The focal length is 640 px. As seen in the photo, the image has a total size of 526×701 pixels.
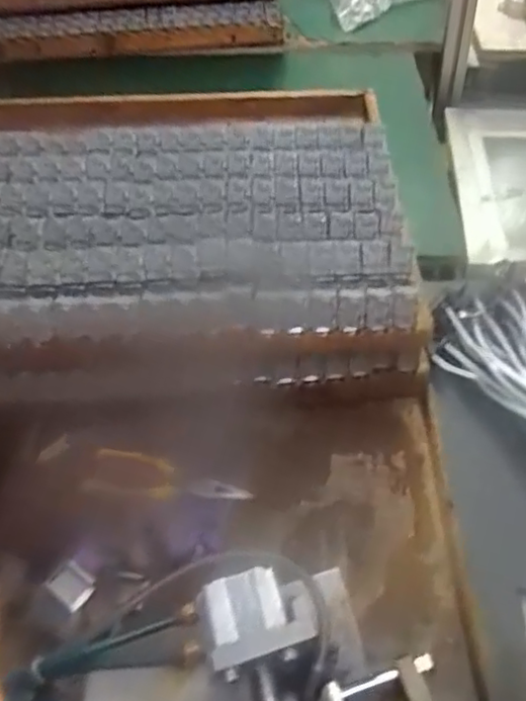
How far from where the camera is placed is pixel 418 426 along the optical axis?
0.627m

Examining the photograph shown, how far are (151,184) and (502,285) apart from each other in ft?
1.211

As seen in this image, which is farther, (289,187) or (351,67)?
(351,67)

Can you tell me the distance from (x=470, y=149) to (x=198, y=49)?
1.594ft

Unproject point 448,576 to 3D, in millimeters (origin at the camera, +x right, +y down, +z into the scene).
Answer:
(159, 193, 538)

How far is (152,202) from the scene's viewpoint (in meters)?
0.630

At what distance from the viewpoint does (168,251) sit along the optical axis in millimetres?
572

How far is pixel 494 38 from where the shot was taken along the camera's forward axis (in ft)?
3.572

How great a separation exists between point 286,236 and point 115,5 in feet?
2.112

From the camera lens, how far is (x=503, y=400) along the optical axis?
0.607m

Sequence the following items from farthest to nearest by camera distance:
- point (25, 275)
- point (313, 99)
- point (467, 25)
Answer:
point (467, 25) > point (313, 99) > point (25, 275)

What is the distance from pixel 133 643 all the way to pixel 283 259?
1.063 feet

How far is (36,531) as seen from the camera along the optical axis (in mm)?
574

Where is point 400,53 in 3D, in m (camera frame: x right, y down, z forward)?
(0.230, -0.498, 1.048)

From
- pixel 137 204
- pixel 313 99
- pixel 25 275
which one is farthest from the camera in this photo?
pixel 313 99

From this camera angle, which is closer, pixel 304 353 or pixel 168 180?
pixel 304 353

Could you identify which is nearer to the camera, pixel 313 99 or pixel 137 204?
pixel 137 204

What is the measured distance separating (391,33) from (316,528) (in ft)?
3.016

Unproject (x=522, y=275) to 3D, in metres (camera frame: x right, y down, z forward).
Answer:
(0.265, -0.077, 0.631)

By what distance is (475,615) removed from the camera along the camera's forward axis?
51.7 centimetres

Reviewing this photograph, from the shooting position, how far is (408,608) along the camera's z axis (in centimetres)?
52.4

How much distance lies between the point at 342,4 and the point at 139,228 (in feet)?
2.355

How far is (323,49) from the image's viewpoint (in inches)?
42.12
